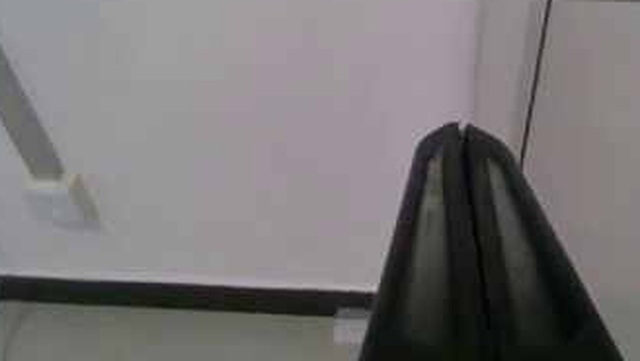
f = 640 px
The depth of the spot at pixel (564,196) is 34.7 cm.
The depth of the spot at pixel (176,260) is 81.6 cm.
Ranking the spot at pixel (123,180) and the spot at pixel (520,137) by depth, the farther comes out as the spot at pixel (123,180).
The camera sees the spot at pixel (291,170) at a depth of 68.3 cm.
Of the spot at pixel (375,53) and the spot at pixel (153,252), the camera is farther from the spot at pixel (153,252).
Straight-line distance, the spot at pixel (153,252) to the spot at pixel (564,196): 57.9 cm.
